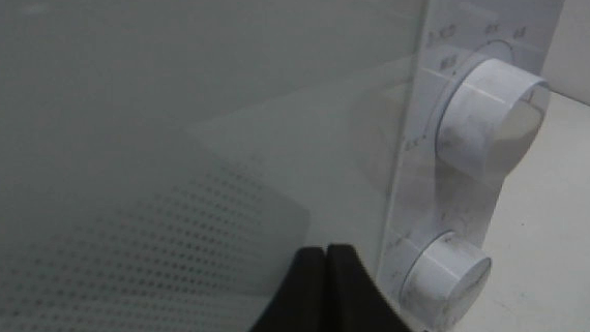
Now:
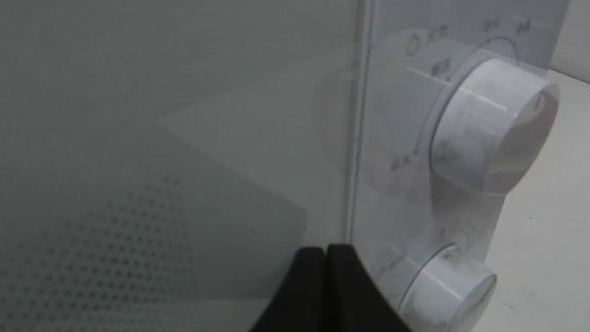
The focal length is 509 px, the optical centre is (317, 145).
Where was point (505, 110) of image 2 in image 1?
[502, 102]
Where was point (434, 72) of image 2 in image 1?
[442, 66]
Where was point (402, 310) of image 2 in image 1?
[404, 289]
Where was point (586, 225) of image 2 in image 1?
[576, 233]
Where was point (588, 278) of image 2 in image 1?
[577, 281]
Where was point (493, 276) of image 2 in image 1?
[488, 259]
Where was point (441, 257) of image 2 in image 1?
[441, 241]
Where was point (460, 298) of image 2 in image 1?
[457, 277]
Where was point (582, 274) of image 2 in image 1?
[571, 277]
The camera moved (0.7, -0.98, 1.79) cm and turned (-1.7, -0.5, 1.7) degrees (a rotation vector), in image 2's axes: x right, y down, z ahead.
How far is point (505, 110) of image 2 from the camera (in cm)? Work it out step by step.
Match in image 1: (502, 102)
Lens distortion: small
Without the rotation = (502, 102) rotated by (1.7, 0.5, -1.7) degrees = (506, 81)
Shift in y = 81 - 110 = -29 px
Pixels from centre = 81 - 145 = -64 px
Depth = (focal length * move down - pixels from centre * move ahead) / shift = (509 * (-0.98) - (-64) * 1.79) / (-29) = (-498.82 - (-114.56)) / (-29) = -384.26 / (-29) = 13.3 cm
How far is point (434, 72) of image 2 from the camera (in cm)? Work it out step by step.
Match in image 1: (442, 66)
Lens distortion: small
Without the rotation = (442, 66) rotated by (1.7, 0.5, -1.7) degrees = (445, 46)
Shift in y = 46 - 72 = -26 px
Pixels from centre = 46 - 145 = -99 px
Depth = (focal length * move down - pixels from centre * move ahead) / shift = (509 * (-0.98) - (-99) * 1.79) / (-26) = (-498.82 - (-177.21)) / (-26) = -321.61 / (-26) = 12.4 cm
